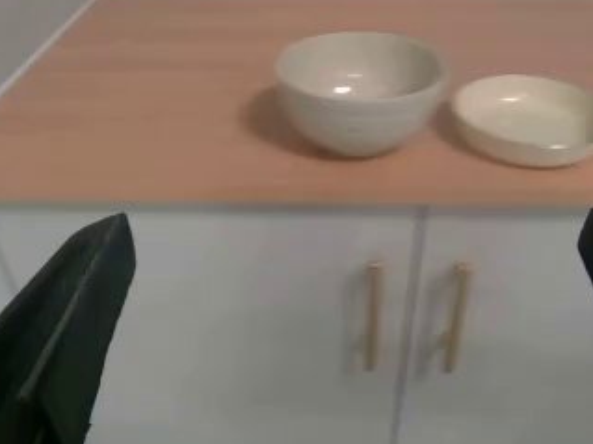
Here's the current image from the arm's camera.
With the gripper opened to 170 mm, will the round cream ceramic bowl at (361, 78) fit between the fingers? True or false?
True.
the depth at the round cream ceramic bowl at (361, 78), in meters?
0.539 m.
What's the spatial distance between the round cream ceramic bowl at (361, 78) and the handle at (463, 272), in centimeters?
19.3 cm.
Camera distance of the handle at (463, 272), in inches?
20.5 in.
